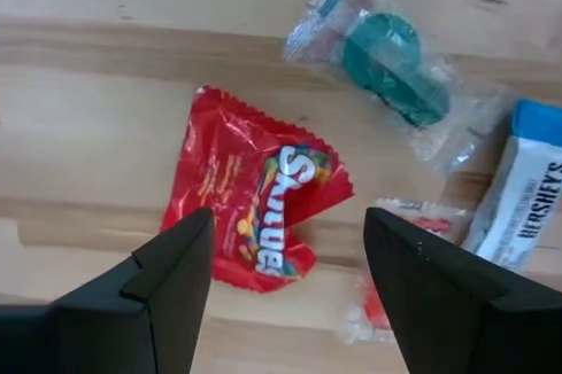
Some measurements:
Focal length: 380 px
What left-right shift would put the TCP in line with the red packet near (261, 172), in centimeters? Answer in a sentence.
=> The left/right displacement of the red packet near (261, 172) relative to the tool tip is 1.1 cm to the left.
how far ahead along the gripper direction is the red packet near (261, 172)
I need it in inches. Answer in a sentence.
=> In the pointing direction, the distance still to close between the jaws and the red packet near (261, 172) is 1.3 in.
